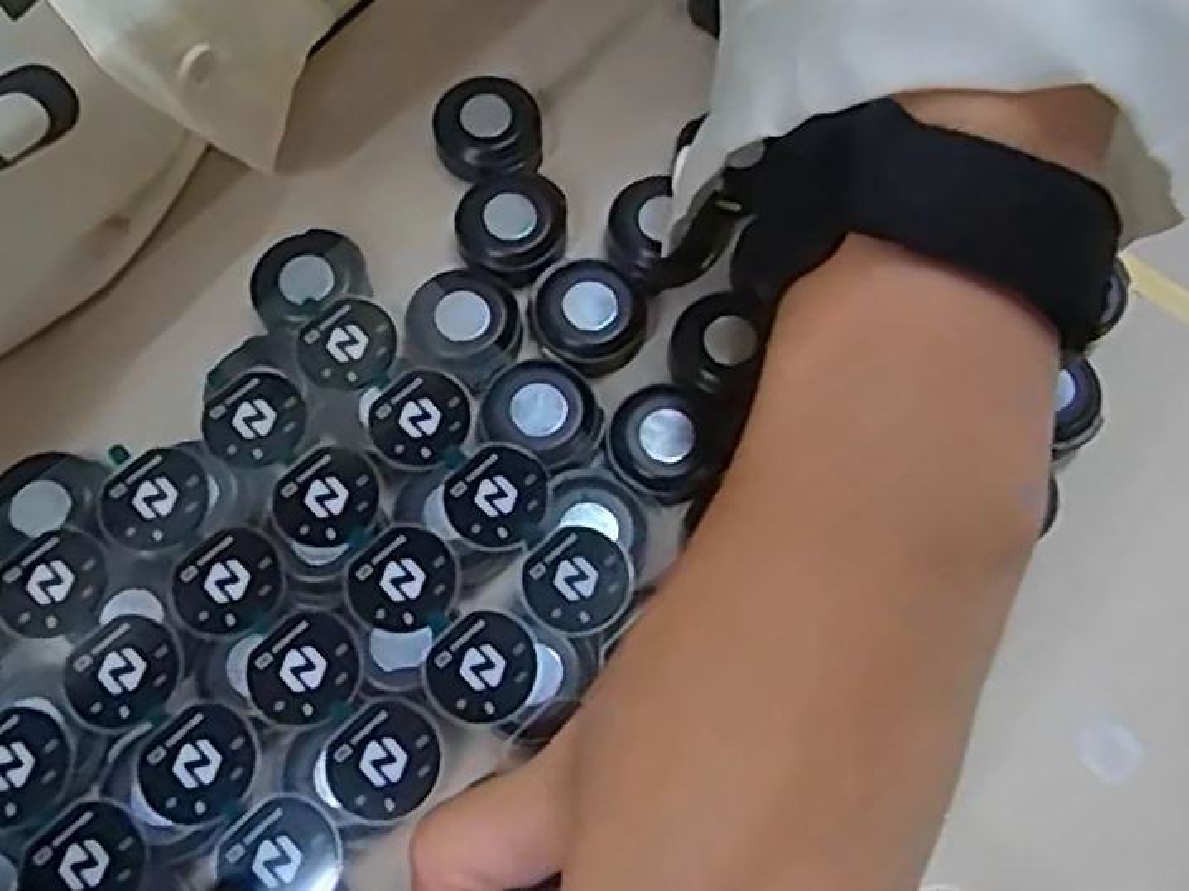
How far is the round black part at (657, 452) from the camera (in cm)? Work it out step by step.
Endpoints: (663, 384), (663, 505)
True size: about 3.0 cm
Size in pixels = 505 - 384 = 121 px
Focal length: about 1020 px
Distance from the camera = focal length * true size / size in pixels = 1020 * 3.0 / 121 = 25.3 cm
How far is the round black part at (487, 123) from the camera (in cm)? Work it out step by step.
Endpoints: (432, 128), (541, 128)
True size: about 3.0 cm
Size in pixels = 541 - 432 = 109 px
Distance from the camera = focal length * true size / size in pixels = 1020 * 3.0 / 109 = 28.1 cm
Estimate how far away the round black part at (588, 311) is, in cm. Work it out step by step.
Endpoints: (542, 280), (636, 354)
True size: about 3.1 cm
Size in pixels = sqrt((636 - 542)^2 + (354 - 280)^2) = 120 px
Distance from the camera = focal length * true size / size in pixels = 1020 * 3.1 / 120 = 26.4 cm
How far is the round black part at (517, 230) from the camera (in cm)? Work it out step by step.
Endpoints: (513, 173), (513, 288)
True size: about 3.0 cm
Size in pixels = 288 - 173 = 115 px
Distance from the camera = focal length * true size / size in pixels = 1020 * 3.0 / 115 = 26.6 cm
